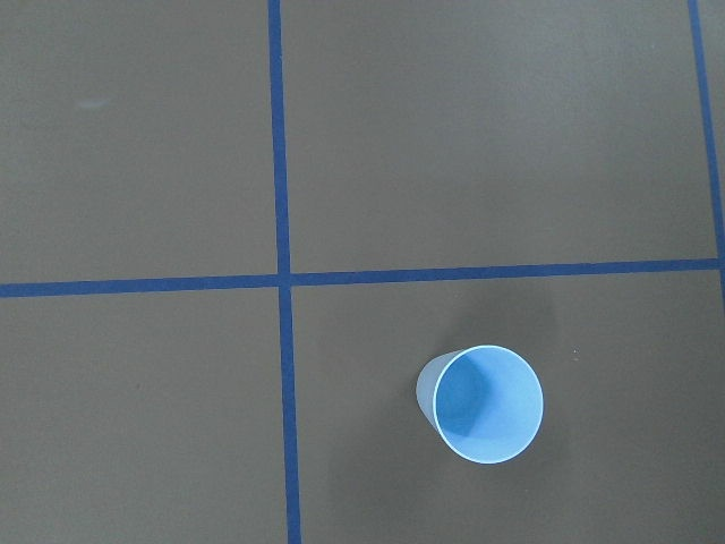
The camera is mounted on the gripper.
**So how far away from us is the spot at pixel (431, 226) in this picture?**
around 44.4 cm

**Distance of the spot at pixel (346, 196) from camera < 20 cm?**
no

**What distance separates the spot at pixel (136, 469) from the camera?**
around 39.0 cm

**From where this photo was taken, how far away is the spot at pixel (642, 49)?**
around 49.3 cm

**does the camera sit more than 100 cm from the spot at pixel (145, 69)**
no

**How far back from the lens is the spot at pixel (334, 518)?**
around 41.0 cm

